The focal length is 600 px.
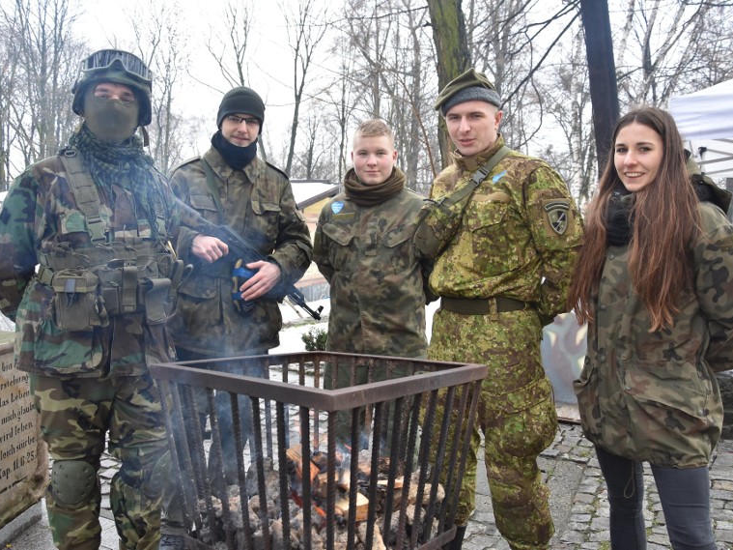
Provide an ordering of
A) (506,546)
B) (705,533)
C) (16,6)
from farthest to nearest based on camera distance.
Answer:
(16,6) > (506,546) > (705,533)

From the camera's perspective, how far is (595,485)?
13.3 ft

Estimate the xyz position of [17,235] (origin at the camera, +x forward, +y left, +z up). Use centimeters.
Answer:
(248, 142, 16)

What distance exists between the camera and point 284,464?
1732mm

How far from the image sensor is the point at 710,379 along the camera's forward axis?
2.09 metres

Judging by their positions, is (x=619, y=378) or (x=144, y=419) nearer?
(x=619, y=378)

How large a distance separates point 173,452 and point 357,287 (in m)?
1.53

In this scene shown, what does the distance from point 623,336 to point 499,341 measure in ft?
1.68

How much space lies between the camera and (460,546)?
2.72 metres

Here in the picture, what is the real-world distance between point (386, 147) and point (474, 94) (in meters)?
0.79

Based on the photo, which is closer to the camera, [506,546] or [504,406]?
[504,406]

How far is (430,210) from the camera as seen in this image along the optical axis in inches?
109

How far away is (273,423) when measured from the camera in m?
4.99

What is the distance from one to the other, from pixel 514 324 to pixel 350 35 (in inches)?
307

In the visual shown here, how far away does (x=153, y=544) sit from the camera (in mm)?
2603

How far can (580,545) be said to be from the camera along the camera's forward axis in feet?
10.4

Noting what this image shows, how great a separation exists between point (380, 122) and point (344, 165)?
24.5 metres

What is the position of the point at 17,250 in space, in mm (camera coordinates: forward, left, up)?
(2498, 1428, 99)

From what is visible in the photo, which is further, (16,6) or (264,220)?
(16,6)

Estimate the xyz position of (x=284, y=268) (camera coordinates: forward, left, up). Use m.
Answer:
(3.29, 0.45, 0.04)

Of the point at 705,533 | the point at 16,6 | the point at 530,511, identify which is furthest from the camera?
the point at 16,6

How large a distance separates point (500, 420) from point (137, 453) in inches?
60.6

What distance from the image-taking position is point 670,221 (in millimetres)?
2057
